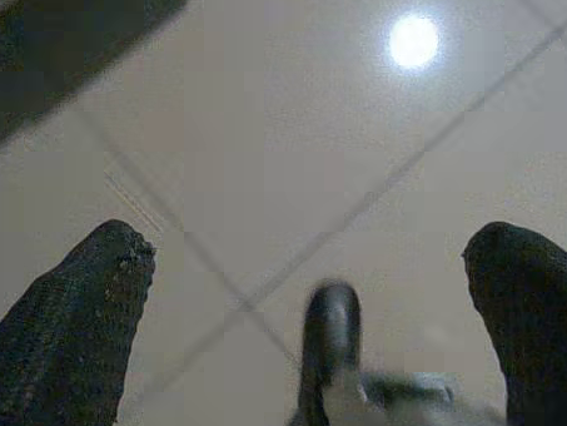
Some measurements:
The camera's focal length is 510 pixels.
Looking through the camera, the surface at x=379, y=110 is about 652 mm away.
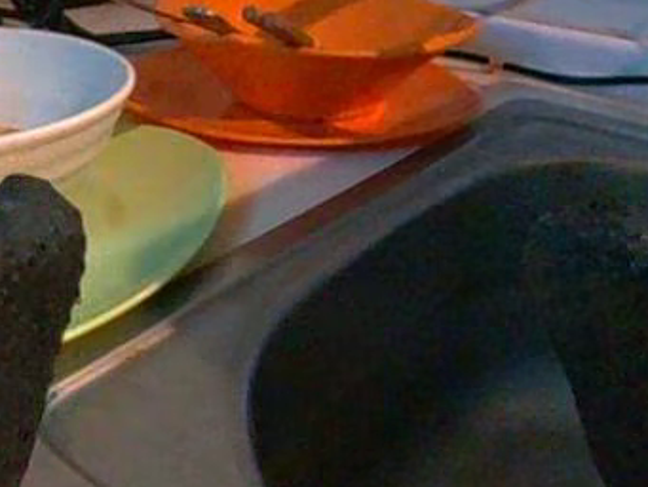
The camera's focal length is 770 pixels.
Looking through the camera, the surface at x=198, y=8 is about 356 mm away.
